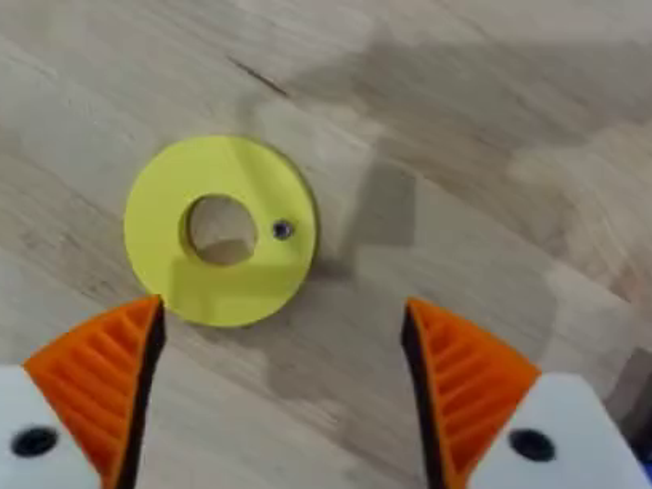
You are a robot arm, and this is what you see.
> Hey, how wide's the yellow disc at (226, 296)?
88 mm
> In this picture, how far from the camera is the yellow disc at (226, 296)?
274 mm
